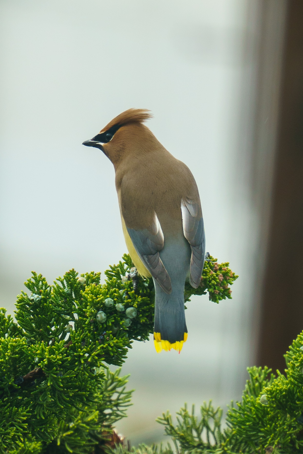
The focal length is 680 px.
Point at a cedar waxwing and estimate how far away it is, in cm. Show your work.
Pixel: (155, 218)
Edges: (130, 109), (179, 350)
Apparent span = sqrt((179 - 130)**2 + (350 - 109)**2) = 246 px
Real span ~ 15.0 cm
Distance = focal length * real span / apparent span = 680 * 15.0 / 246 = 41.5 cm
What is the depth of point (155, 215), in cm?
41.3
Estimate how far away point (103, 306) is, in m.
0.343
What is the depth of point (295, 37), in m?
0.617
